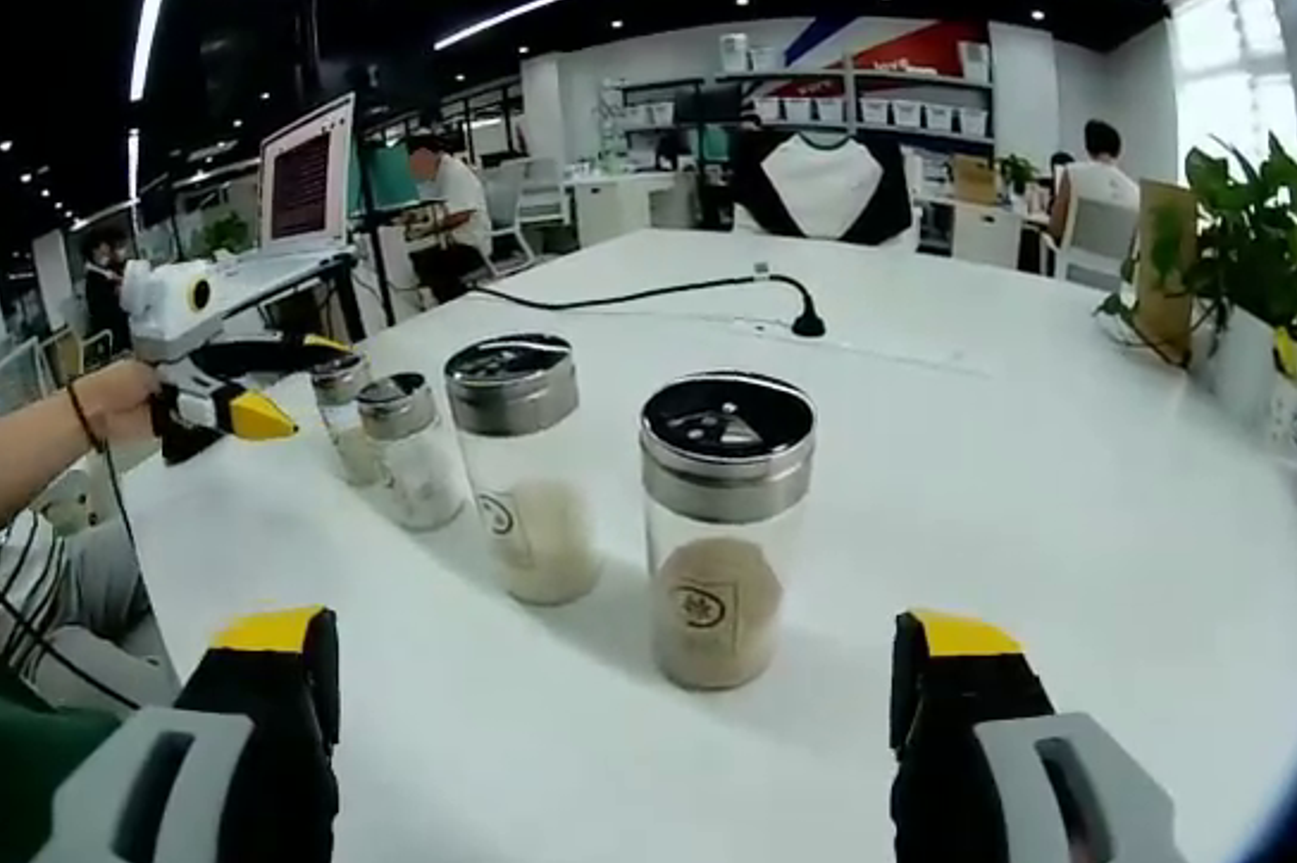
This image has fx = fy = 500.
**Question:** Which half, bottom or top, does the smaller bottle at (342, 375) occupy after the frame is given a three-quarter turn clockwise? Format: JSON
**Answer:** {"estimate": "bottom"}

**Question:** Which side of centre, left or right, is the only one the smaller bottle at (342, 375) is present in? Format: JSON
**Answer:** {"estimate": "left"}

